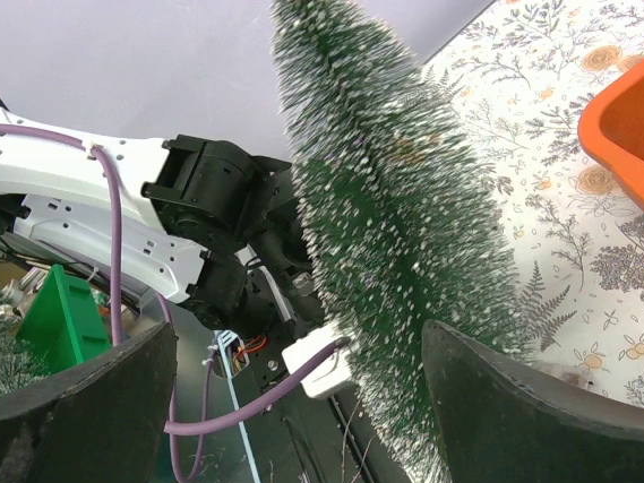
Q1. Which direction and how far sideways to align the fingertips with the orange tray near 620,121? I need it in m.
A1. Right: 0.280 m.

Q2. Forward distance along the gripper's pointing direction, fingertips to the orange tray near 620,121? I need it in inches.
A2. 10.5 in.

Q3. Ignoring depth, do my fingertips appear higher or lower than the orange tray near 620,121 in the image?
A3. Lower.

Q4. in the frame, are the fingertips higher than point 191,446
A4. Yes.

